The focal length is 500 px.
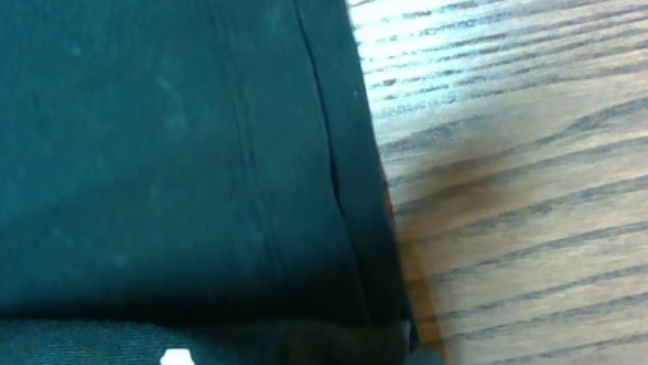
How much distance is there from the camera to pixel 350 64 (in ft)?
0.434

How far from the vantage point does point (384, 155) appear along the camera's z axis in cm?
13.5

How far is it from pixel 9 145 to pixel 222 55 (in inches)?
2.67

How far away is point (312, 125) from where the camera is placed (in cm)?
13.4

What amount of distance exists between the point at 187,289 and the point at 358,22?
0.292 feet

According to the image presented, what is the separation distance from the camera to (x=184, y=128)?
0.138 meters

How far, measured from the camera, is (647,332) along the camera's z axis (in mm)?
128

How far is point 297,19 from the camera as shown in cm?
13.2

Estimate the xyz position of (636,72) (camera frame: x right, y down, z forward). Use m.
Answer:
(0.080, -0.028, 0.123)

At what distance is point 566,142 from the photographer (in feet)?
0.417

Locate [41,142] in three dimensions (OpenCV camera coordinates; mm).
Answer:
(-80, -11, 144)

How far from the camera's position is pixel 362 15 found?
133mm

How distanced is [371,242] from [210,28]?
0.236 feet

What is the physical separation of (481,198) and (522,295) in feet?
0.096

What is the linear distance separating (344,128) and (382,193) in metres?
0.021

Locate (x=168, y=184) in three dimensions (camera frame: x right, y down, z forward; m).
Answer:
(-0.044, 0.001, 0.141)

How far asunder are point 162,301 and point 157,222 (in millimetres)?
24

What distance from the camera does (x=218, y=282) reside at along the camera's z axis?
0.465 ft
